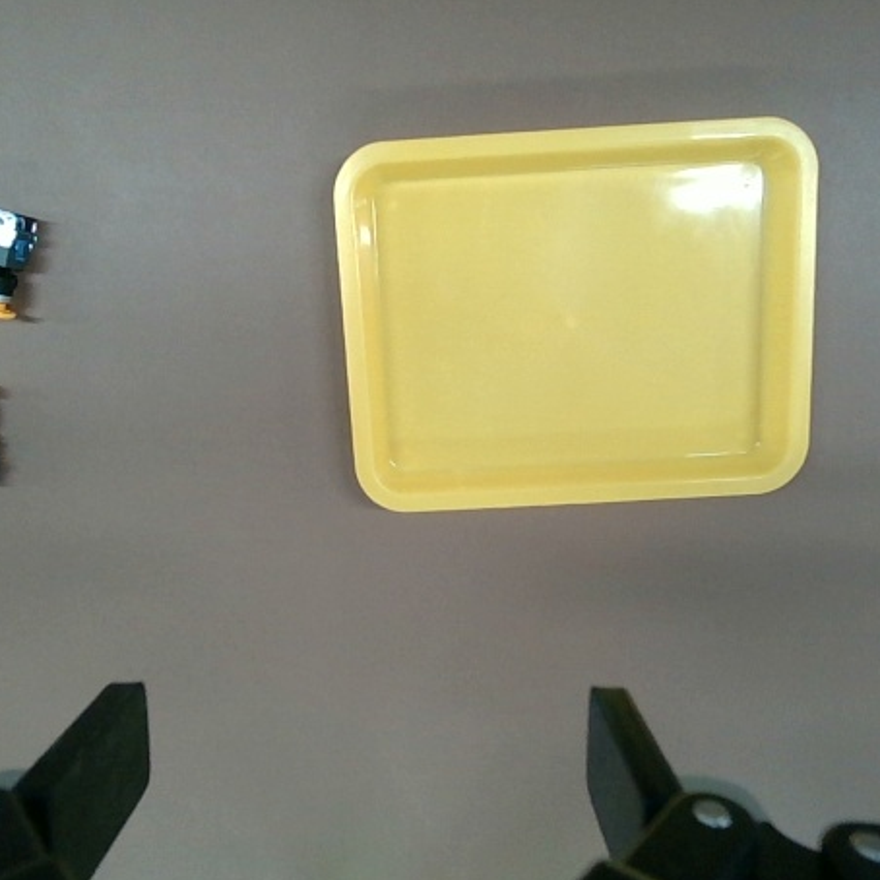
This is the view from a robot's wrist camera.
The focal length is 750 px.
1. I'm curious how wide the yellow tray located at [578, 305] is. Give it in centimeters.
approx. 33 cm
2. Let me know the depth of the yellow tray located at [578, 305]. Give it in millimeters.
approx. 555 mm
